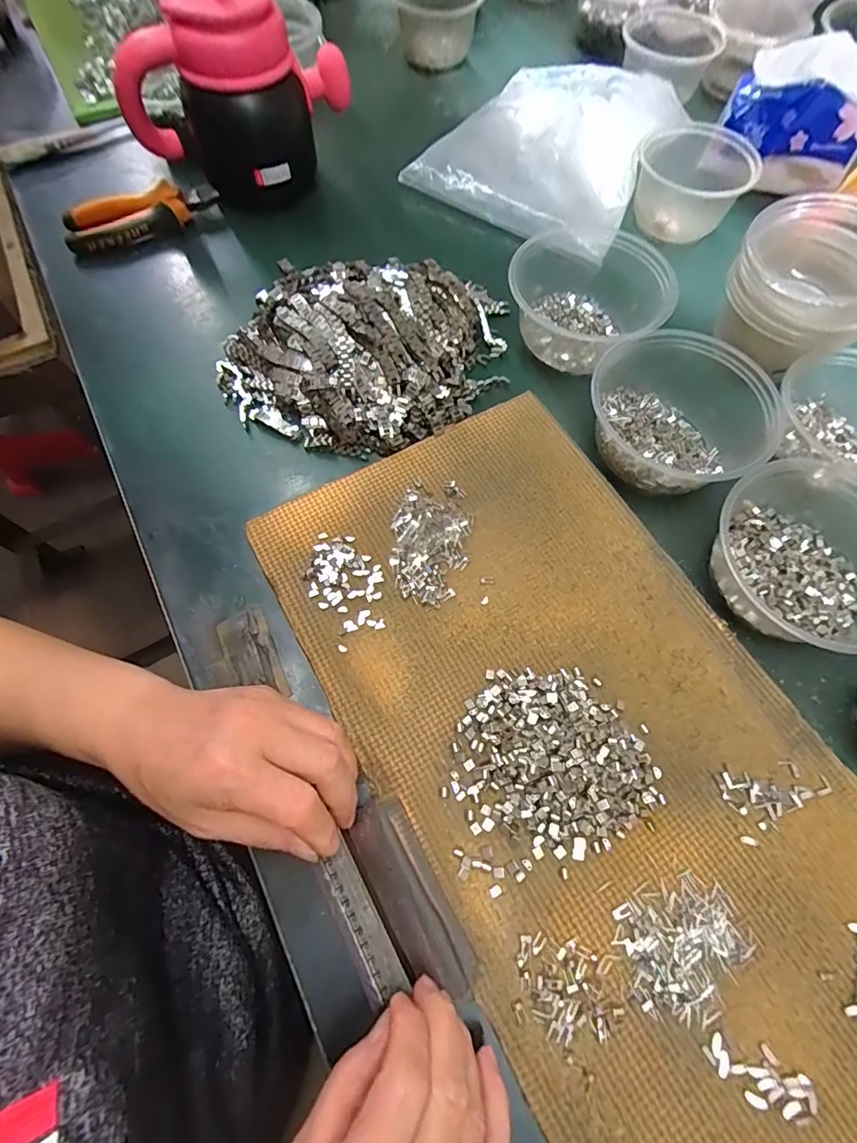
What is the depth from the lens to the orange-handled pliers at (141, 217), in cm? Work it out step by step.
Opposite edges: (65, 239), (218, 193)
True size parallel to the image plane ≈ 16.2 cm
Size in pixels = sqrt((218 - 65)^2 + (239 - 193)^2) = 160 px
Focal length ≈ 490 px
Depth = focal length * true size / size in pixels = 490 * 16.2 / 160 = 49.6 cm
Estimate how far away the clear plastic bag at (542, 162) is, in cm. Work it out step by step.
Opposite edges: (399, 181), (688, 119)
True size parallel to the image plane ≈ 32.3 cm
Size in pixels = sqrt((688 - 399)^2 + (181 - 119)^2) = 296 px
Depth = focal length * true size / size in pixels = 490 * 32.3 / 296 = 53.5 cm
